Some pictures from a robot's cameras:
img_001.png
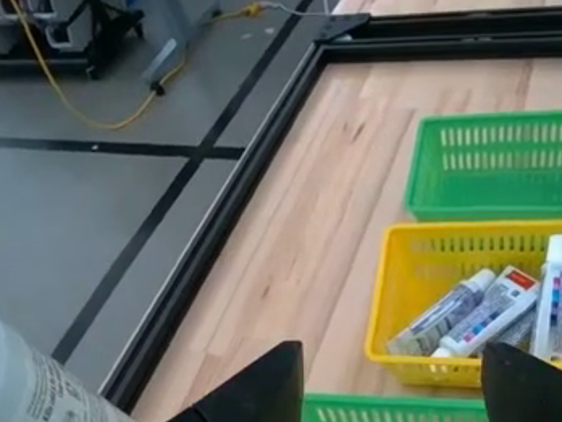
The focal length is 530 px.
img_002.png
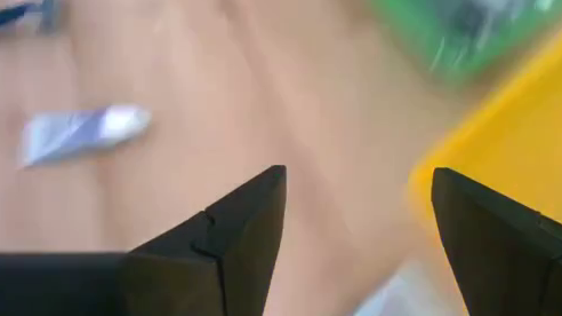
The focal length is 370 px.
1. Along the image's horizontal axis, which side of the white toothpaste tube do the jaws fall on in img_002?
right
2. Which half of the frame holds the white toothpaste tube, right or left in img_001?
right
